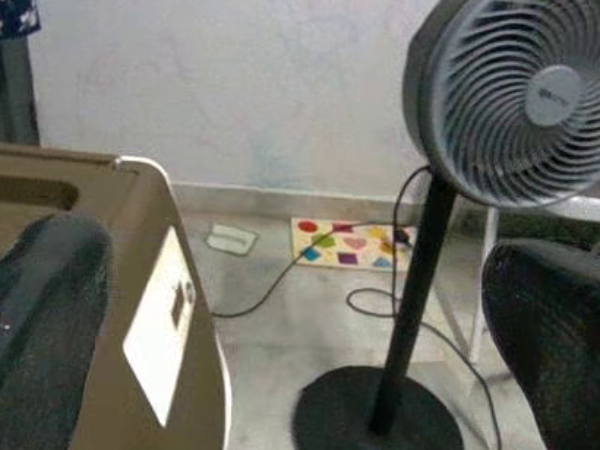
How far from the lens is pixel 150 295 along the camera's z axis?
0.285 metres

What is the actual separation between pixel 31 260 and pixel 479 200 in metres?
0.622

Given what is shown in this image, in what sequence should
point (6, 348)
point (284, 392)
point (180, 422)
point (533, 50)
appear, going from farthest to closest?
1. point (284, 392)
2. point (533, 50)
3. point (180, 422)
4. point (6, 348)

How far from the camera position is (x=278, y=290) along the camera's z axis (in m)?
1.316

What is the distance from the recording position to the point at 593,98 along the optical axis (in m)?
0.632

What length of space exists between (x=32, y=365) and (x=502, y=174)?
638 mm

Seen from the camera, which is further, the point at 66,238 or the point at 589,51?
the point at 589,51

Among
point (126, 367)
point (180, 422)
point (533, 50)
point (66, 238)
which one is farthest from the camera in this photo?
point (533, 50)

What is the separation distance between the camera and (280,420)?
103.0 cm

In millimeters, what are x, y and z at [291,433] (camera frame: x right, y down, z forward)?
(-15, 353, 1011)

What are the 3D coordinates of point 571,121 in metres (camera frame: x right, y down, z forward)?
(0.281, -0.107, 0.637)

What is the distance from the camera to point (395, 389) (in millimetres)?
957

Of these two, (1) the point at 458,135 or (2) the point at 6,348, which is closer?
(2) the point at 6,348

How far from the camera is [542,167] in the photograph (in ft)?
2.161

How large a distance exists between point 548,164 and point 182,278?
0.473m

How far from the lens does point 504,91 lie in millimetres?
603

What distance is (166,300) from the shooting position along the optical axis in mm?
305

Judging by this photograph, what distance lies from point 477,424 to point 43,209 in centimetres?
97.2

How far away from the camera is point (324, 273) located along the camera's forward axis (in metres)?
1.386

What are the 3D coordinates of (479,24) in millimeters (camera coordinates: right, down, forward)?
(166, -187, 564)

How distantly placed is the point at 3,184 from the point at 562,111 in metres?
0.532

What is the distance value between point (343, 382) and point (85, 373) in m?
1.052

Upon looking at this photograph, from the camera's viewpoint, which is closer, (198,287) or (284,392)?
(198,287)
